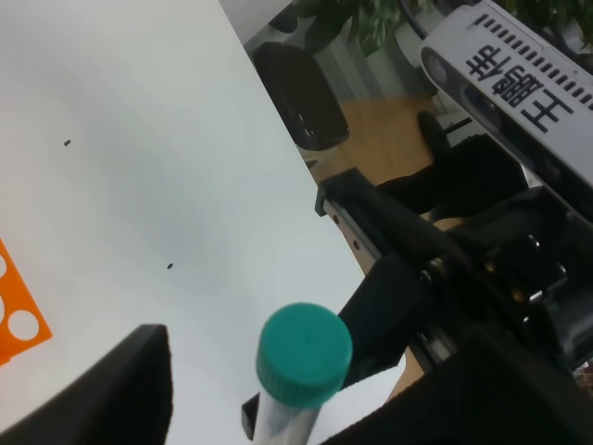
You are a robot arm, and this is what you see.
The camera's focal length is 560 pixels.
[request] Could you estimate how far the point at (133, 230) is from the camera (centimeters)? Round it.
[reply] About 43 cm from the camera.
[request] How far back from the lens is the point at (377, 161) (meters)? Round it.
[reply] Roughly 2.26 m from the viewpoint.
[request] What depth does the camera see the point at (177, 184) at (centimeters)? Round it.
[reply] The depth is 49 cm.
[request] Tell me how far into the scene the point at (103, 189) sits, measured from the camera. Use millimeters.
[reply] Looks like 421 mm.
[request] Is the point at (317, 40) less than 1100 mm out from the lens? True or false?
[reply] false
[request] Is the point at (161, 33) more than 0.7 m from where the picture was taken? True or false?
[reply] false
